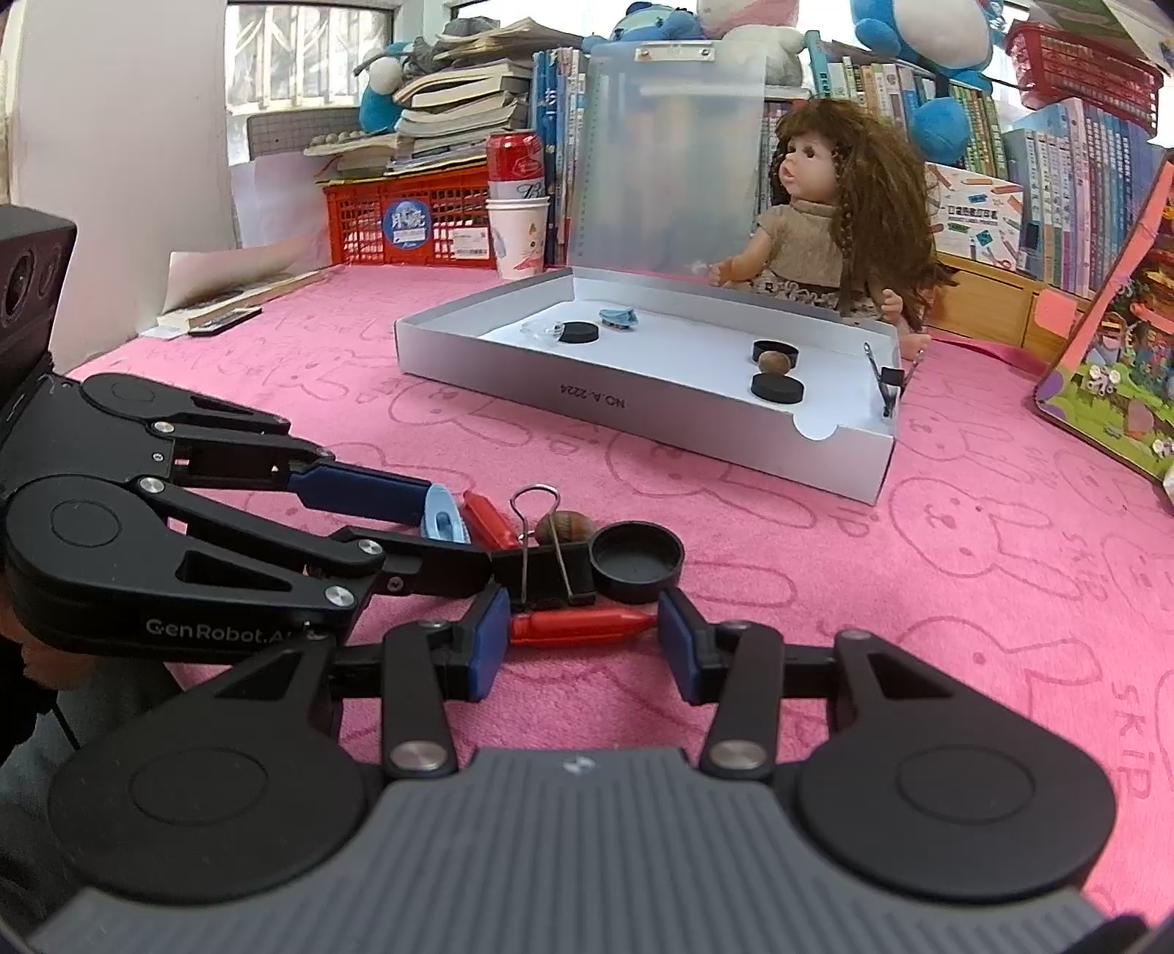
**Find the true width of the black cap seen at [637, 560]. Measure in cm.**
3.0 cm

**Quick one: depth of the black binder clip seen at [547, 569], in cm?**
Approximately 16.1 cm.

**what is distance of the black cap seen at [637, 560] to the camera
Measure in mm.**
The depth is 174 mm.

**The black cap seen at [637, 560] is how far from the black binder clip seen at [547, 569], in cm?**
Looks like 3.1 cm.

